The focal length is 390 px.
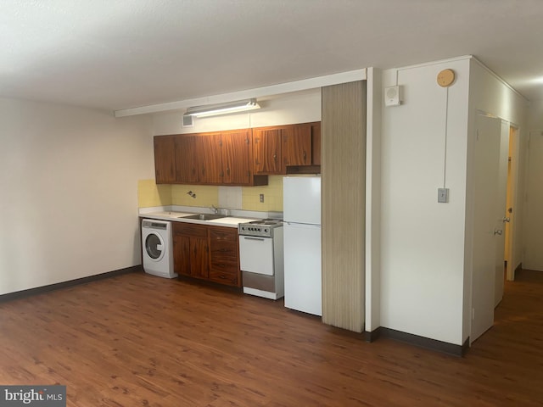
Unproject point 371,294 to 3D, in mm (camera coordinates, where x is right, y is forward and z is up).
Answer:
(899, 3559, -823)

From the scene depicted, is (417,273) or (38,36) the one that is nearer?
(38,36)

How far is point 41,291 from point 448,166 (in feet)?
16.5

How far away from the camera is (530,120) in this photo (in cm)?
559

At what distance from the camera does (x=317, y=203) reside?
157 inches

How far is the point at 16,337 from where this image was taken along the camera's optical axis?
3766 mm

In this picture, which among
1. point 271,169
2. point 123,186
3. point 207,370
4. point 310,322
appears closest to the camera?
point 207,370

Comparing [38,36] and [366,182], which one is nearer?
[38,36]

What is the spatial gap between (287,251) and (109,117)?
3.40 m

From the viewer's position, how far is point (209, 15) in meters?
2.20

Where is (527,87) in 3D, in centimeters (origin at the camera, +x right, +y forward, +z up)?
(291, 449, 132)

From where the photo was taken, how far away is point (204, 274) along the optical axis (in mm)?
5387

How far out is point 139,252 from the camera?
247 inches

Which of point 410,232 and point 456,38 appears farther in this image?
point 410,232

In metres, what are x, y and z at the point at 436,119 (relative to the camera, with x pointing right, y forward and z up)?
(1.36, 3.25, 0.69)

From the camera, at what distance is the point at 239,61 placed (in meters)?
3.17

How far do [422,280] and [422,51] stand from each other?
1876mm

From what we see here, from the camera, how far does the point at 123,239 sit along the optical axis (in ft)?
19.7

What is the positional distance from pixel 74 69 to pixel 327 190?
248 cm

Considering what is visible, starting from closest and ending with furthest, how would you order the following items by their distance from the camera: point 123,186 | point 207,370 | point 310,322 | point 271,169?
point 207,370 < point 310,322 < point 271,169 < point 123,186

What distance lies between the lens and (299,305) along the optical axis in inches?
168

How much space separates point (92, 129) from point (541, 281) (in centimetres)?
652

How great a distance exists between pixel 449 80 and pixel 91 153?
465cm
